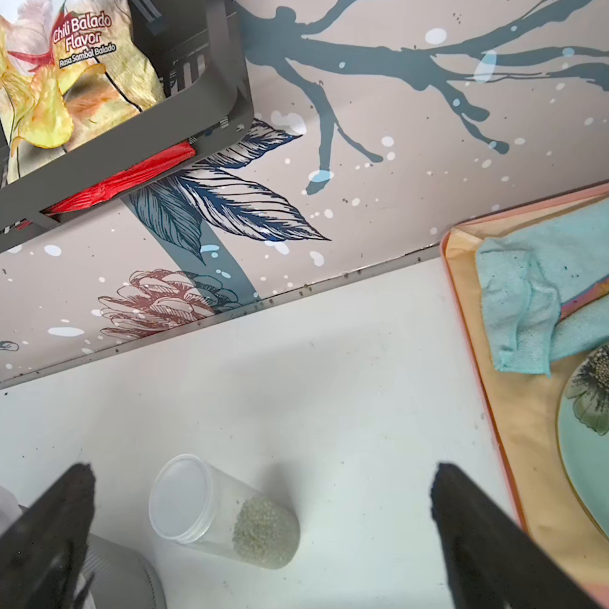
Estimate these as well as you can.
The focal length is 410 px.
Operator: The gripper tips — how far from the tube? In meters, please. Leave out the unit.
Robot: 0.260
